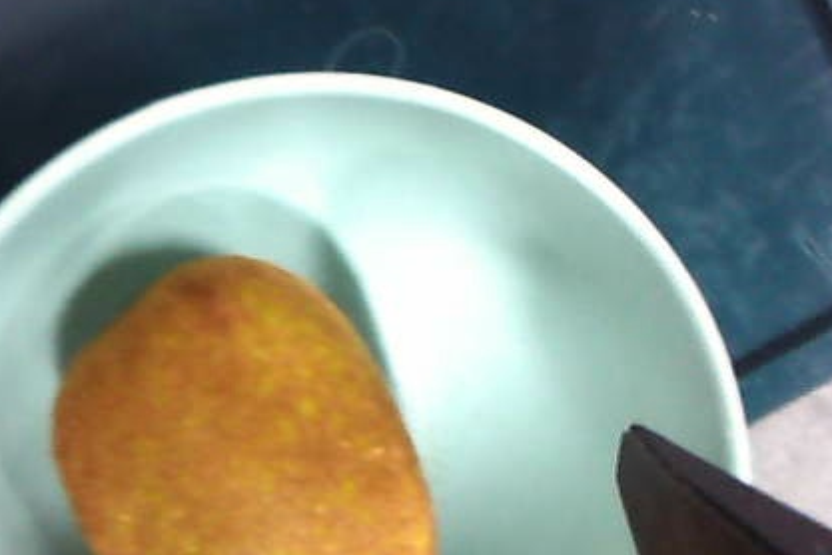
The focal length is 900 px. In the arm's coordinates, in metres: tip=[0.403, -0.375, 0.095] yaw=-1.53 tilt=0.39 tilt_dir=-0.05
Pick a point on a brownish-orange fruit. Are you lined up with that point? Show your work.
Brownish-orange fruit: pixel (244, 476)
Going straight down, the gripper lands at: (291, 432)
Gap right in the image ≈ -0.007 m
Gap up in the image ≈ -0.006 m
Image right, in the arm's axes = (cos(yaw), sin(yaw)) = (cos(-1.53), sin(-1.53)) = (0.041, -0.999)
Image up, in the arm's axes = (-sin(yaw), cos(yaw)) = (0.999, 0.041)
Move = gap right × image right + gap up × image up = -0.007 × (0.041, -0.999) + (-0.006) × (0.999, 0.041) = (-0.006, 0.007) m
New position = tip + move = (0.403, -0.375) + (-0.006, 0.007) = (0.397, -0.368) m
Distance to move = √((-0.006)² + 0.007²) = 0.009 m
Lined up (within 0.02 m)? 0.009 < 0.02, so yes
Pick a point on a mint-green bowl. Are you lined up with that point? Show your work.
Mint-green bowl: pixel (515, 298)
Going straight down, the gripper lands at: (291, 432)
Gap right in the image ≈ 0.045 m
Gap up in the image ≈ 0.020 m
Image right, in the arm's axes = (cos(yaw), sin(yaw)) = (cos(-1.53), sin(-1.53)) = (0.041, -0.999)
Image up, in the arm's axes = (-sin(yaw), cos(yaw)) = (0.999, 0.041)
Move = gap right × image right + gap up × image up = 0.045 × (0.041, -0.999) + 0.020 × (0.999, 0.041) = (0.022, -0.044) m
New position = tip + move = (0.403, -0.375) + (0.022, -0.044) = (0.425, -0.419) m
Distance to move = √(0.022² + (-0.044)²) = 0.049 m
Lined up (within 0.02 m)? 0.049 ≥ 0.02, so no
